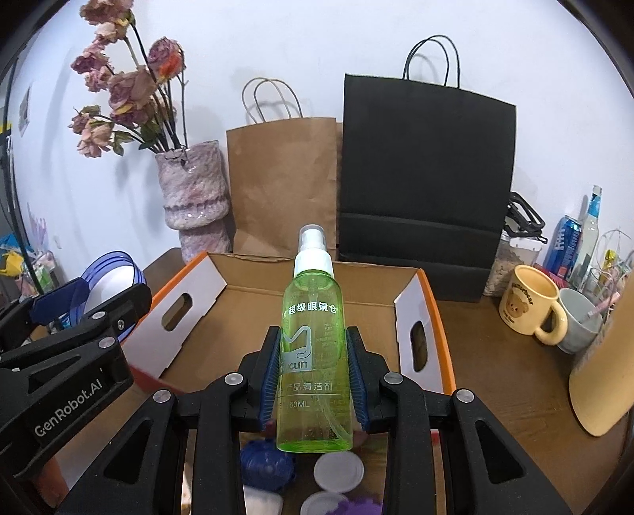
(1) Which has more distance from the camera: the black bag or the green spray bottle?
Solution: The black bag, by depth.
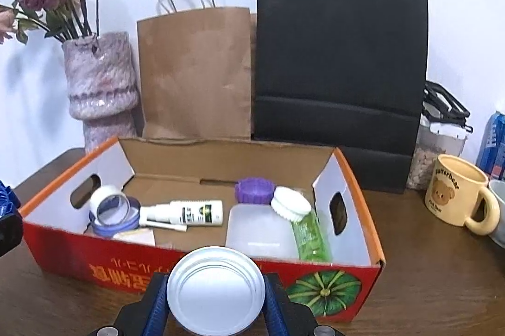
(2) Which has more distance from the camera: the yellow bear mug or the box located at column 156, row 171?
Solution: The box, by depth.
